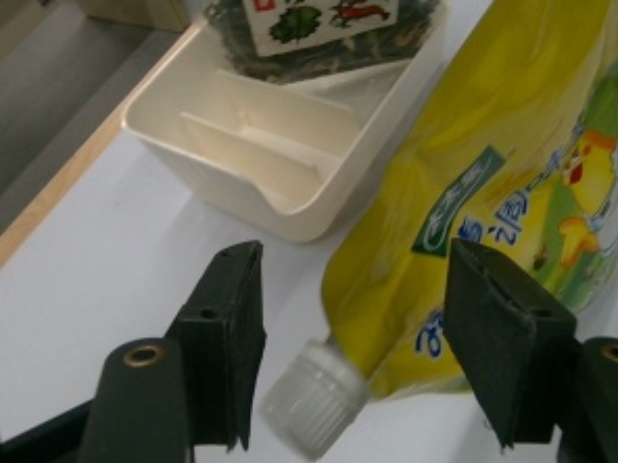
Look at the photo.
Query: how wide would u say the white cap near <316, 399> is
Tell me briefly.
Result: Roughly 22 millimetres.
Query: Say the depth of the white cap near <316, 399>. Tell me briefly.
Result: Looks like 102 millimetres.
